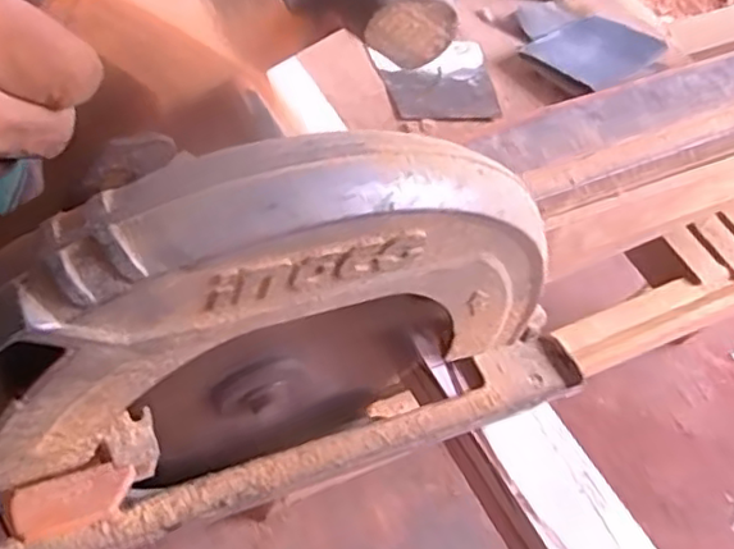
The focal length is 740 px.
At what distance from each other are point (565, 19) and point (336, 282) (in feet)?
1.748

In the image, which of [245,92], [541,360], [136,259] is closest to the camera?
[136,259]

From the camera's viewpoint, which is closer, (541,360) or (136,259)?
(136,259)

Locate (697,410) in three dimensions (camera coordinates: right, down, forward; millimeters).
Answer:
(583, 244, 1490)

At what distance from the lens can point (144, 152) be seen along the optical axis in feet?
0.605

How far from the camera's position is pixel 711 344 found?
1.589 m

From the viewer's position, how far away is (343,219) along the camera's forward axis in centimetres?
18.8

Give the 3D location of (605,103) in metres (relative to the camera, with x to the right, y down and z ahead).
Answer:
(0.161, -0.122, 0.553)

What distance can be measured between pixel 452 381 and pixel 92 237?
22.0 cm

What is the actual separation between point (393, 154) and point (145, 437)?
121mm

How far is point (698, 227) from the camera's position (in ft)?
3.616

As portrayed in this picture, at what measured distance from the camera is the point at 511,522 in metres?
0.335

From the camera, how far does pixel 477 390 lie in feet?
1.148

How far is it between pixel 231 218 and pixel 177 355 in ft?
0.161

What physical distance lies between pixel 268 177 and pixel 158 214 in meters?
0.029

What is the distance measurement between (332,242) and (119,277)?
56 mm

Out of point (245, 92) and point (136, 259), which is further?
point (245, 92)

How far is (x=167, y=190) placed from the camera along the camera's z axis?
0.174 metres

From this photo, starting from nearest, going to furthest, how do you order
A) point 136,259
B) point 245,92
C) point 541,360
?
point 136,259 → point 245,92 → point 541,360

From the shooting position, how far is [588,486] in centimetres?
34.0

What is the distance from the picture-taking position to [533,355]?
37.4 centimetres

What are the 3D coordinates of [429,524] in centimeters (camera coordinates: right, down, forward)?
(8.6, 38.8, 120.4)
